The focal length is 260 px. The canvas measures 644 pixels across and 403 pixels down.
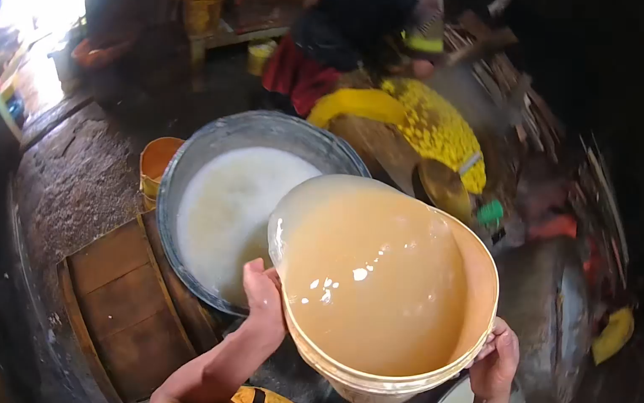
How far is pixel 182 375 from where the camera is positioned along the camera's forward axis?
10.16 inches

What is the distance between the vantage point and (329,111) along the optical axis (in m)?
1.01

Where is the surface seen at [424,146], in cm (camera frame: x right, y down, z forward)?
(53.8, -29.7, 128.4)

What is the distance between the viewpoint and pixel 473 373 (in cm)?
26.0

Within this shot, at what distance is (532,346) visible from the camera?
0.96 m

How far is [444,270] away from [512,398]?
1012 millimetres

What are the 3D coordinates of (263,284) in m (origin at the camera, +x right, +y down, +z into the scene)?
(-0.081, 0.112, 0.337)

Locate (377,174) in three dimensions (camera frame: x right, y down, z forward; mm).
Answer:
(216, -109, 1007)

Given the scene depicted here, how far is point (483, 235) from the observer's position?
1.01 m

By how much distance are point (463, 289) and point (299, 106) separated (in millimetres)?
1122

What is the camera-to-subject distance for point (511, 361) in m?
0.20

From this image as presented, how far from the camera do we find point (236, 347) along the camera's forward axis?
0.938 feet

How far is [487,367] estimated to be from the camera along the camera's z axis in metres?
0.25

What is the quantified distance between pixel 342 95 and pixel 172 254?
81.5 centimetres

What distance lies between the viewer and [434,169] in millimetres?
967
